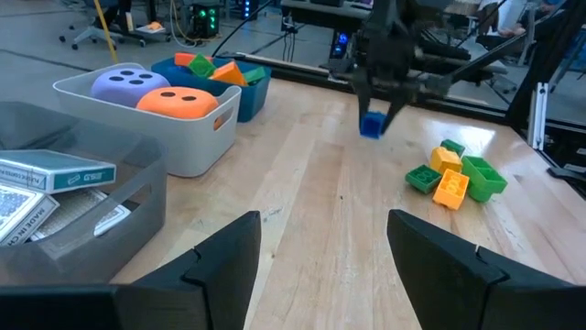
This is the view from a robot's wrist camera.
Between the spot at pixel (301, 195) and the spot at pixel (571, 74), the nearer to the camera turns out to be the spot at pixel (301, 195).
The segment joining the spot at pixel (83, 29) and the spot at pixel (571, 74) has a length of 5462 millimeters.
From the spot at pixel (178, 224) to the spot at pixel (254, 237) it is 247 millimeters.
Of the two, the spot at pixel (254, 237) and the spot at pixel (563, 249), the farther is the spot at pixel (563, 249).
